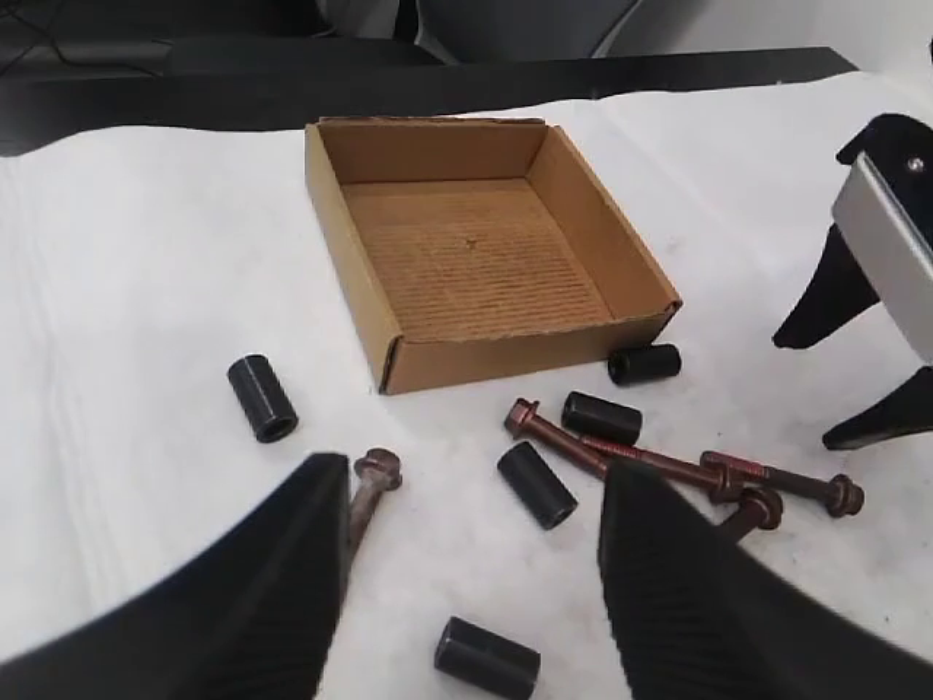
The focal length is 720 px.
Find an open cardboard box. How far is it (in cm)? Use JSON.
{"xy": [481, 261], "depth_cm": 39.9}
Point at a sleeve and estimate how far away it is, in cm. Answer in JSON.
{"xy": [490, 656], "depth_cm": 24.4}
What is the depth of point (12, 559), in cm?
24.0
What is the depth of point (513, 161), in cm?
45.1
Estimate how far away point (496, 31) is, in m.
1.013
